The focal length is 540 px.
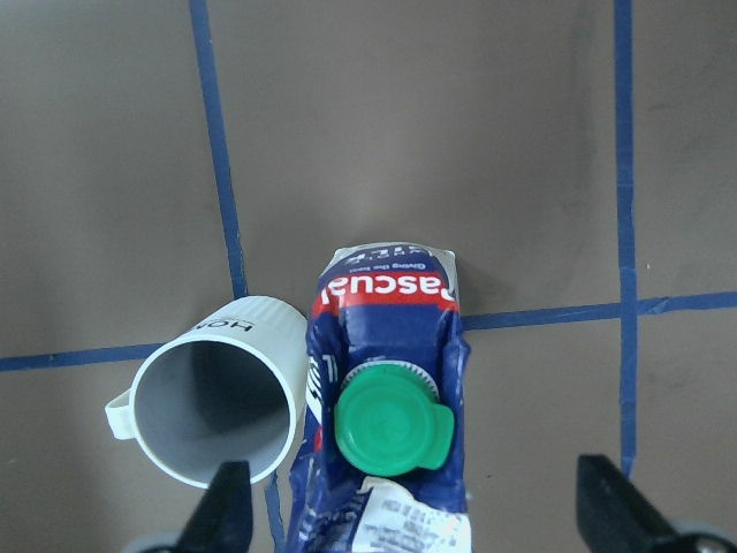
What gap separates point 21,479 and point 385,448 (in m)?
0.364

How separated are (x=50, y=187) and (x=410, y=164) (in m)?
0.231

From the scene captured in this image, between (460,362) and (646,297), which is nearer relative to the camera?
(460,362)

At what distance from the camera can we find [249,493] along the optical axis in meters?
0.145

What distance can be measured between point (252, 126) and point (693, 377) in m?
0.319

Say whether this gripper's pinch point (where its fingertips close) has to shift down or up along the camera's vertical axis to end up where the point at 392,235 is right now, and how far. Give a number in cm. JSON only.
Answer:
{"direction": "up", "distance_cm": 8.3}

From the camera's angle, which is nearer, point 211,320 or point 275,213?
point 211,320

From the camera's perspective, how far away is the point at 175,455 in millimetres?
276

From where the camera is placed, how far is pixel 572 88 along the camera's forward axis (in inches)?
12.17

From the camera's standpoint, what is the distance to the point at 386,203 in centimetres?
33.0

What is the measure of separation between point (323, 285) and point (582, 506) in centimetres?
10.6

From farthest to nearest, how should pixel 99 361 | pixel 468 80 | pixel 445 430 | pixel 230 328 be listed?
pixel 99 361 → pixel 468 80 → pixel 230 328 → pixel 445 430

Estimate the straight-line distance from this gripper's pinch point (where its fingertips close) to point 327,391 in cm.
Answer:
3.4

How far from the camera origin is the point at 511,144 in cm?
31.8

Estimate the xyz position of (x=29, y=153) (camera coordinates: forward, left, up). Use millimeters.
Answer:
(339, 217, 78)

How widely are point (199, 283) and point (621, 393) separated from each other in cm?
28.2

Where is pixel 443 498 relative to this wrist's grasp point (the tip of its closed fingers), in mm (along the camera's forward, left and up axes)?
(-2, -10, -8)

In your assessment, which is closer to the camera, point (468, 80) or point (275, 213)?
point (468, 80)

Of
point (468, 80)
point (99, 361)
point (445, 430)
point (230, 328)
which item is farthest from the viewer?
point (99, 361)

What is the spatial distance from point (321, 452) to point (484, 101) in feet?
0.766

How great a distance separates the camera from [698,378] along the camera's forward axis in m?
0.340

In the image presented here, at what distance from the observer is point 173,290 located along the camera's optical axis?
35.1 centimetres

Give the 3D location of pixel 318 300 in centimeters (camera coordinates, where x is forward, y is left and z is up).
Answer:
(18.1, 1.8, -0.8)

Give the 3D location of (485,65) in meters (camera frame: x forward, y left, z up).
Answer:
(0.310, -0.066, 0.122)

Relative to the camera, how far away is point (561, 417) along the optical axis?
35.2 centimetres

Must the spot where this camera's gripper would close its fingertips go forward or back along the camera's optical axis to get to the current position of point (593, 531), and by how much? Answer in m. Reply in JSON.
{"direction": "back", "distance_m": 0.026}

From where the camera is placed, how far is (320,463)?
0.158 m
